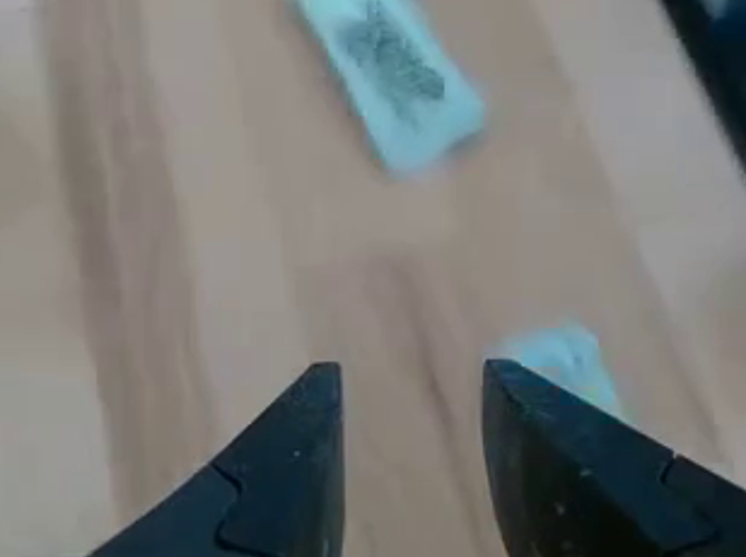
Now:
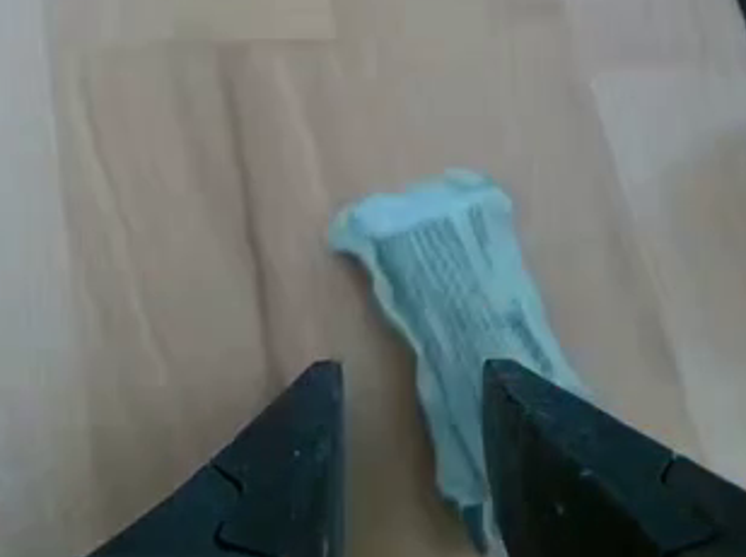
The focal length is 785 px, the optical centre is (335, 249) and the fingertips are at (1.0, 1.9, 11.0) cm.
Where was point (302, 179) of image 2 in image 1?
[457, 339]
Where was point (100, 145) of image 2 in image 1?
[330, 329]
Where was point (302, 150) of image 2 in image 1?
[454, 318]
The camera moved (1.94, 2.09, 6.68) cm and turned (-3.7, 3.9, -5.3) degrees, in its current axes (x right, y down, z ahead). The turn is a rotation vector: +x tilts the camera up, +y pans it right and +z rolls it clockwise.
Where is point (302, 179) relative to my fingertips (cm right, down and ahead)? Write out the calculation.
Match in image 1: (457, 339)
Lens distortion: small
Corrected for the turn = (457, 339) rotated by (3.7, -3.9, 5.3) degrees = (396, 296)
Disparity in y = 296 - 179 = 117 px
Pixels from centre = 296 - 249 = 47 px
Depth = (focal length * move down - pixels from centre * move ahead) / disparity = (785 * 2.09 - 47 * 6.68) / 117 = (1640.65 - 313.96) / 117 = 1326.69 / 117 = 11.3 cm
Right of the camera = (x - centre x) * depth / focal length = (302 - 335) * 11.3 / 785 = -0.5 cm
Down from the camera = (y - centre y) * depth / focal length = (179 - 249) * 11.3 / 785 = -1.0 cm
From the fingertips = (right, down, depth) - fingertips = (-0.5, -1.0, 11.3) - (1.0, 1.9, 11.0) = (-1.5, -2.9, 0.3) cm
Between the fingers? no
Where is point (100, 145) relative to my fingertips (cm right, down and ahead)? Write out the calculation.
Match in image 1: (330, 329)
Lens distortion: small
Corrected for the turn = (330, 329) rotated by (3.7, -3.9, 5.3) degrees = (272, 275)
Disparity in x = 272 - 100 = 172 px
Pixels from centre = 272 - 335 = -63 px
Depth = (focal length * move right - pixels from centre * move ahead) / disparity = (785 * 1.94 - (-63) * 6.68) / 172 = (1522.9 - (-420.84)) / 172 = 1943.74 / 172 = 11.3 cm
Right of the camera = (x - centre x) * depth / focal length = (100 - 335) * 11.3 / 785 = -3.4 cm
Down from the camera = (y - centre y) * depth / focal length = (145 - 249) * 11.3 / 785 = -1.5 cm
From the fingertips = (right, down, depth) - fingertips = (-3.4, -1.5, 11.3) - (1.0, 1.9, 11.0) = (-4.4, -3.4, 0.3) cm
Between the fingers? no
